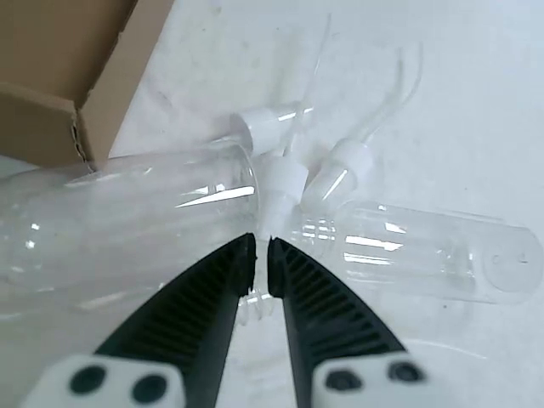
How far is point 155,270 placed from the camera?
0.17 metres

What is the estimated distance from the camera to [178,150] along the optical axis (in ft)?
0.64

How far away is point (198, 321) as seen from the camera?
96 millimetres

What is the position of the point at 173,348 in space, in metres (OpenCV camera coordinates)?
(-0.023, 0.032, 0.086)

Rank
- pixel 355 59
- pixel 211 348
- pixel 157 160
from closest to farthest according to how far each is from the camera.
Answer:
1. pixel 211 348
2. pixel 157 160
3. pixel 355 59

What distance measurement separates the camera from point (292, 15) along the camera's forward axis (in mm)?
263

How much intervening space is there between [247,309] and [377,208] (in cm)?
9.3

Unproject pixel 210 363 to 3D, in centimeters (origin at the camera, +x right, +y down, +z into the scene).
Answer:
(-1.6, 3.8, 9.2)

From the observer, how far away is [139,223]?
0.575 ft

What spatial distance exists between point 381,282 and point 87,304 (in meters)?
0.14

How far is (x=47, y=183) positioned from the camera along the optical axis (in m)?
0.17

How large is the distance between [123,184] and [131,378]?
0.12 metres

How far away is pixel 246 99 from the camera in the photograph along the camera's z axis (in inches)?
8.67

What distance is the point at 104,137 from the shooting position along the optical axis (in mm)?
172

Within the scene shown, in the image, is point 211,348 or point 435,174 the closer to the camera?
point 211,348

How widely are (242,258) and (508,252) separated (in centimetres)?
18.3

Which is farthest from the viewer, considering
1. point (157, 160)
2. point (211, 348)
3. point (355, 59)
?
point (355, 59)

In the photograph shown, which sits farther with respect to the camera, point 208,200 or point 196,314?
point 208,200

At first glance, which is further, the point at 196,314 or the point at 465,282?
the point at 465,282

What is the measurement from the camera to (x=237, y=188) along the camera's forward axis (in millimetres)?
195

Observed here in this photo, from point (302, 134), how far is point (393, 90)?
3.31 inches

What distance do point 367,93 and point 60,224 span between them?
7.60 inches

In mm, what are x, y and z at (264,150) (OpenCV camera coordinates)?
(-7, -30, 208)
